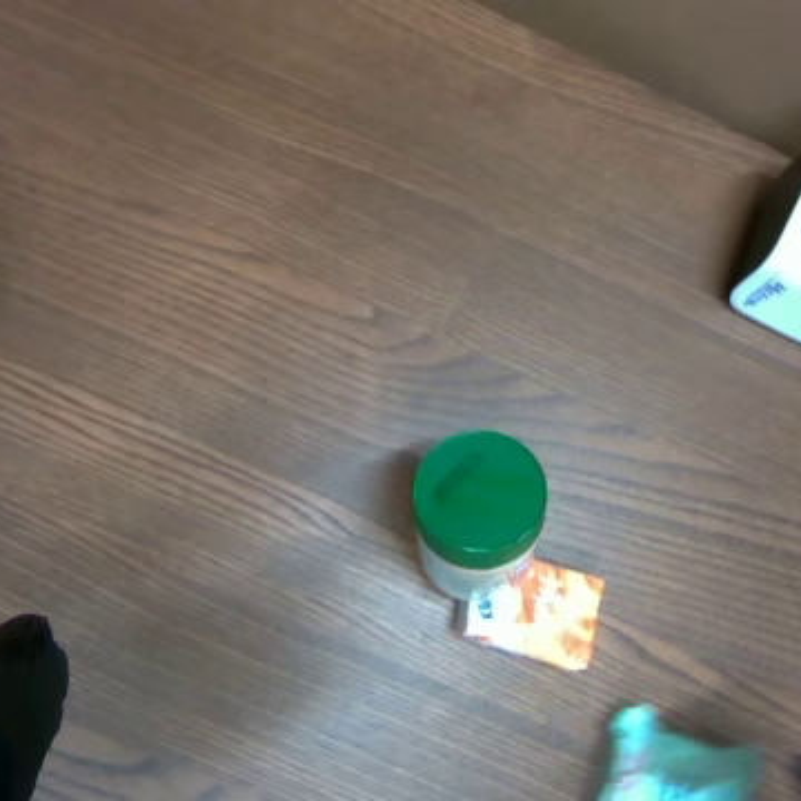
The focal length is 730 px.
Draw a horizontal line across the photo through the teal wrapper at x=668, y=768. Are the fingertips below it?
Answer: no
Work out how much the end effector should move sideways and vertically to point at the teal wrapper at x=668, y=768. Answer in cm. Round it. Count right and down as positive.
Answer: (15, 31)
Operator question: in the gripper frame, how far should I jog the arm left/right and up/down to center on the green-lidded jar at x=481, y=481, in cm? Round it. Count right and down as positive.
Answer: (3, 12)
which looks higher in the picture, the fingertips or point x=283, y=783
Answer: the fingertips
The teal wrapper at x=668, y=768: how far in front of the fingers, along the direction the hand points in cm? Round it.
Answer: 22
